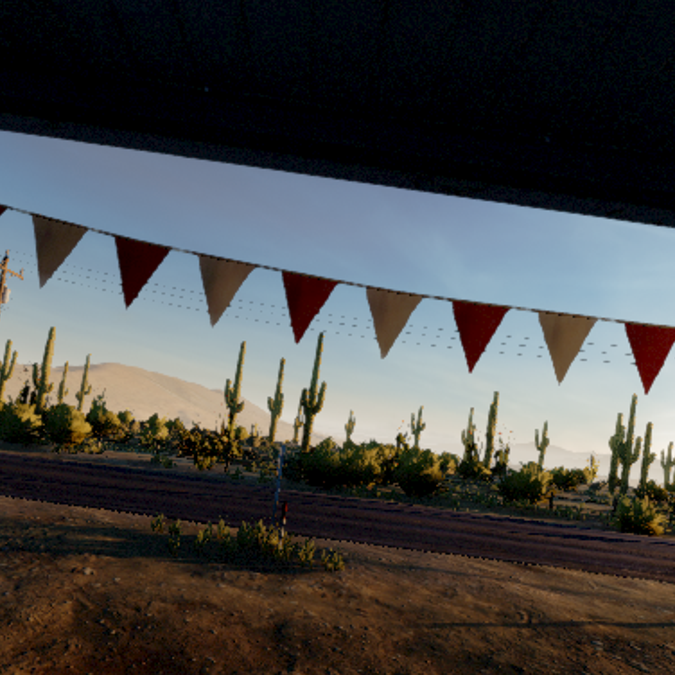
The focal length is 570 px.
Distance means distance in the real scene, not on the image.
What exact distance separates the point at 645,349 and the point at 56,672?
5.00m

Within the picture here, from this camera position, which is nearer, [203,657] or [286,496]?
[203,657]

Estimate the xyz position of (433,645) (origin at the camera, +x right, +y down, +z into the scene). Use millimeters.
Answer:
(1082, 3512, 6146)

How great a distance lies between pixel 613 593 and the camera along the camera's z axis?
9.75 metres

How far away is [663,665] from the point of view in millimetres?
6482

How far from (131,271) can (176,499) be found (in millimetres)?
11227

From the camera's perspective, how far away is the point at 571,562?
11.8m

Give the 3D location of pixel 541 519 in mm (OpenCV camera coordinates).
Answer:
(7621, 6974, 21119)

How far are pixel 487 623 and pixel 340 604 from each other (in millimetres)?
1932

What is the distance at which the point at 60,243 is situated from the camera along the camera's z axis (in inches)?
134

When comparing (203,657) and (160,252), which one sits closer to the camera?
(160,252)

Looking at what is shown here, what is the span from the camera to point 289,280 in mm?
3419

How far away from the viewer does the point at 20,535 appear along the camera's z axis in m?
8.30

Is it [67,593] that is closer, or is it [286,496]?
[67,593]

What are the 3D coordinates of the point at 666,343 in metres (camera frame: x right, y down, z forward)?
(1.90, 0.07, 3.40)

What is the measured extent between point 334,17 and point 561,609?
8.42m

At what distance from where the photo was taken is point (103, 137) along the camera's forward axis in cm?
366

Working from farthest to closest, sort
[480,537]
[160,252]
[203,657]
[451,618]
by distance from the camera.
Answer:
[480,537] > [451,618] > [203,657] > [160,252]

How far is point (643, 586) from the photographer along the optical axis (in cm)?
1070

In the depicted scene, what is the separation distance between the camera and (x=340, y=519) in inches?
540

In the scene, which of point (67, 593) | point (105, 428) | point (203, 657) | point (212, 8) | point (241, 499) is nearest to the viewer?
point (212, 8)

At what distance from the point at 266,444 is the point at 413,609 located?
4262 cm

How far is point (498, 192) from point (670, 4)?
1270 mm
